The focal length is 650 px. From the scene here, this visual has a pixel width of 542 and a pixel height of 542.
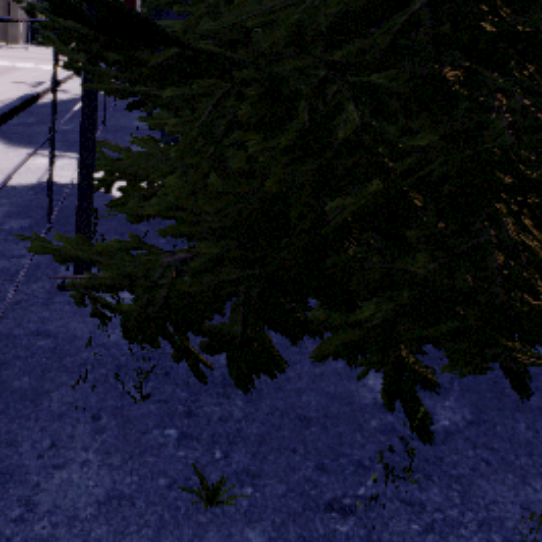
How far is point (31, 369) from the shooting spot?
19.5 feet

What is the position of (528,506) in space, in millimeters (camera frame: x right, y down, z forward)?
(1781, 1590, 5251)

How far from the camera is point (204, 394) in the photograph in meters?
5.98

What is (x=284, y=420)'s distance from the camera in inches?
228

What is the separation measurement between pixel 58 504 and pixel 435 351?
14.1ft

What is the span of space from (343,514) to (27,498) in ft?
6.95

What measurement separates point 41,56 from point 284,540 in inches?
2099

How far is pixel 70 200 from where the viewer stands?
36.4 feet

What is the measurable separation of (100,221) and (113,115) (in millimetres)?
12346

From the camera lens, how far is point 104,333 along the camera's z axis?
676cm

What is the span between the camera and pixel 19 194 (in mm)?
11199

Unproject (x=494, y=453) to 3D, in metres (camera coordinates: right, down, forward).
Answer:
(1.73, 1.37, 5.80)

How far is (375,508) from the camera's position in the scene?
497cm

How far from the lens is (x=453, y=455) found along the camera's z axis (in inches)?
224

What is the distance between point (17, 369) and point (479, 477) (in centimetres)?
390

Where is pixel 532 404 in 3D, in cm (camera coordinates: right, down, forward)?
(235, 113, 663)

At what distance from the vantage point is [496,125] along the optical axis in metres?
4.74
